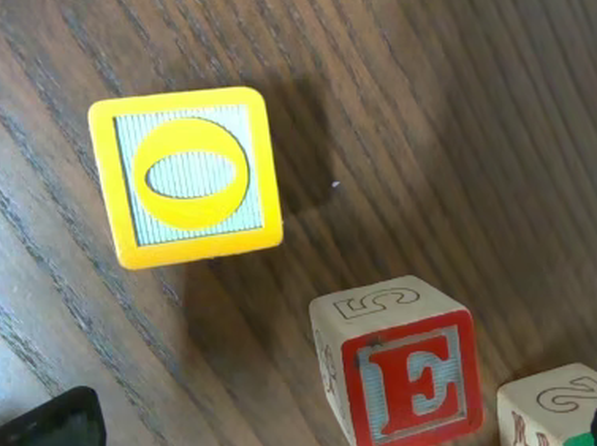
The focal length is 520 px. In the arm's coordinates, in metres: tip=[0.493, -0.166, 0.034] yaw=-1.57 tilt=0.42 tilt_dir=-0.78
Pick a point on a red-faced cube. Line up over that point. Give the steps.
Red-faced cube: pixel (391, 329)
Going straight down, the gripper lands at: (294, 343)
Error right in the picture ≈ 0.014 m
Error up in the picture ≈ 0.013 m
Picture right, in the arm's axes = (cos(yaw), sin(yaw)) = (cos(-1.57), sin(-1.57)) = (0.001, -1.000)
Picture up, in the arm's axes = (-sin(yaw), cos(yaw)) = (1.000, 0.001)
Move = error right × picture right + error up × picture up = 0.014 × (0.001, -1.000) + 0.013 × (1.000, 0.001) = (0.013, -0.014) m
New position = tip + move = (0.493, -0.166) + (0.013, -0.014) = (0.506, -0.180) m
Length of the move = √(0.013² + (-0.014)²) = 0.019 m
Lined up to begin with (within 0.02 m)? 0.019 < 0.02, so yes
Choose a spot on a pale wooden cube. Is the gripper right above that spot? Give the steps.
Pale wooden cube: pixel (550, 402)
Going straight down, the gripper lands at: (294, 343)
Error right in the picture ≈ 0.067 m
Error up in the picture ≈ -0.018 m
Picture right, in the arm's axes = (cos(yaw), sin(yaw)) = (cos(-1.57), sin(-1.57)) = (0.001, -1.000)
Picture up, in the arm's axes = (-sin(yaw), cos(yaw)) = (1.000, 0.001)
Move = error right × picture right + error up × picture up = 0.067 × (0.001, -1.000) + (-0.018) × (1.000, 0.001) = (-0.018, -0.067) m
New position = tip + move = (0.493, -0.166) + (-0.018, -0.067) = (0.475, -0.233) m
Length of the move = √((-0.018)² + (-0.067)²) = 0.069 m
Lined up (within 0.02 m)? 0.069 ≥ 0.02, so no
